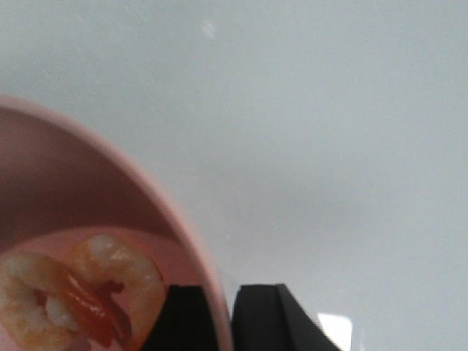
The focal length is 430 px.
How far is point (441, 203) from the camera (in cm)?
20.2
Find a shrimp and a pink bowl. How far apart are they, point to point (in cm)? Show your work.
Shrimp: at (45, 329), depth ≈ 16.4 cm
Pink bowl: at (32, 180), depth ≈ 15.1 cm
Difference across the image ≈ 5.5 cm
Depth difference = 16.4 - 15.1 = 1.3 cm
Distance = sqrt(difference across the image^2 + depth difference^2) = sqrt(5.5^2 + 1.3^2) = 5.7 cm
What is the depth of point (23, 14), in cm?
20.2
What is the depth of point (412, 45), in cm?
20.0
